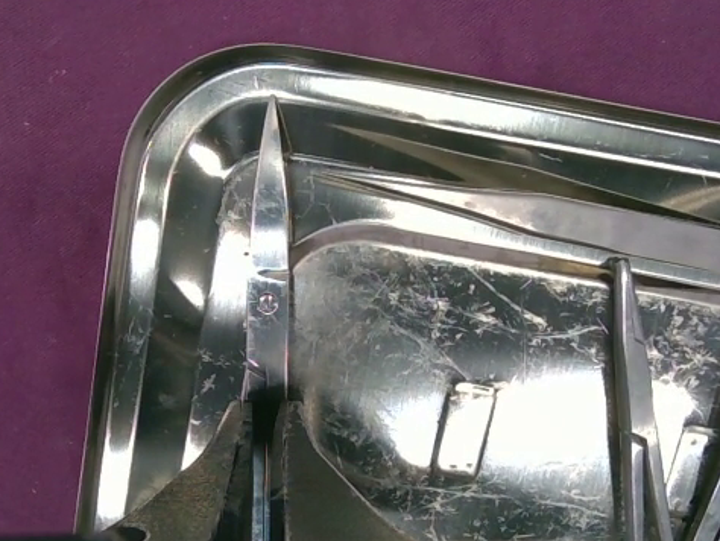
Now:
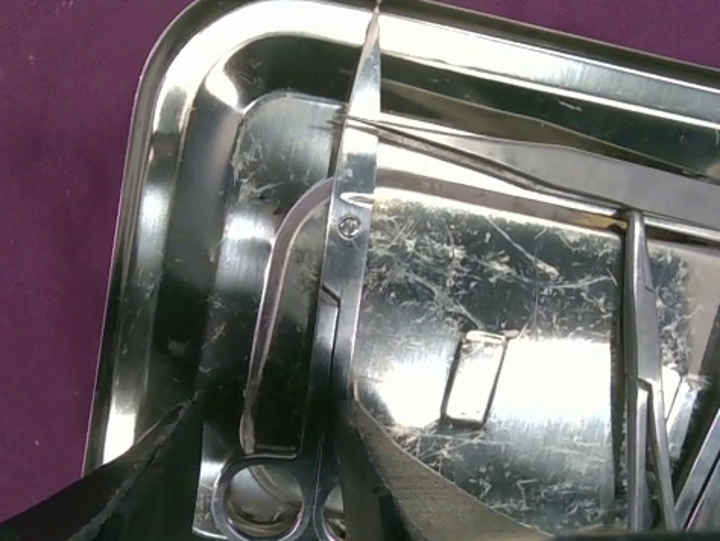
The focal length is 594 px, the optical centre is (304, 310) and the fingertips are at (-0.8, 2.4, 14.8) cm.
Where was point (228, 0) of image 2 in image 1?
[206, 70]
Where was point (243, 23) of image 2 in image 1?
[220, 91]
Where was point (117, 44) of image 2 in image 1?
[107, 108]
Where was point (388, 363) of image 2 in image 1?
[375, 415]
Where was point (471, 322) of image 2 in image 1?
[459, 374]
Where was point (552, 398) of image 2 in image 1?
[547, 448]
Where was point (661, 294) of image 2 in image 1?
[656, 343]
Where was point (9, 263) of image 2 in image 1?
[7, 317]
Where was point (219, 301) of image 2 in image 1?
[208, 355]
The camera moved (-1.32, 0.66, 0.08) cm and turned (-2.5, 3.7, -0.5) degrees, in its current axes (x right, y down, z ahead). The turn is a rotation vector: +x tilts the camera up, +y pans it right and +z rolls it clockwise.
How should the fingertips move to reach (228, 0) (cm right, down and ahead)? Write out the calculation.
Match in image 1: (206, 70)
Lens distortion: small
With the camera's turn undone = (206, 70) rotated by (2.5, -3.7, 0.5) degrees = (166, 35)
Shift in x = 166 - 228 = -62 px
Pixels from centre = 166 - 304 = -138 px
Depth = (focal length · move right - pixels from centre · move ahead) / shift = (594 · (-1.32) - (-138) · 0.08) / (-62) = (-784.08 - (-11.04)) / (-62) = -773.04 / (-62) = 12.5 cm
Right of the camera = (x - centre x) · depth / focal length = (228 - 304) · 12.5 / 594 = -1.6 cm
Down from the camera = (y - centre y) · depth / focal length = (0 - 310) · 12.5 / 594 = -6.5 cm
From the fingertips = (right, down, depth) - fingertips = (-1.6, -6.5, 12.5) - (-0.8, 2.4, 14.8) = (-0.8, -8.9, -2.3) cm
Between the fingers? no
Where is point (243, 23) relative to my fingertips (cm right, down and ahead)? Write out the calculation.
Match in image 1: (220, 91)
Lens distortion: small
With the camera's turn undone = (220, 91) rotated by (2.5, -3.7, 0.5) degrees = (181, 57)
Shift in x = 181 - 243 = -62 px
Pixels from centre = 181 - 304 = -123 px
Depth = (focal length · move right - pixels from centre · move ahead) / shift = (594 · (-1.32) - (-123) · 0.08) / (-62) = (-784.08 - (-9.84)) / (-62) = -774.24 / (-62) = 12.5 cm
Right of the camera = (x - centre x) · depth / focal length = (243 - 304) · 12.5 / 594 = -1.3 cm
Down from the camera = (y - centre y) · depth / focal length = (23 - 310) · 12.5 / 594 = -6.0 cm
From the fingertips = (right, down, depth) - fingertips = (-1.3, -6.0, 12.5) - (-0.8, 2.4, 14.8) = (-0.5, -8.4, -2.3) cm
Between the fingers? no
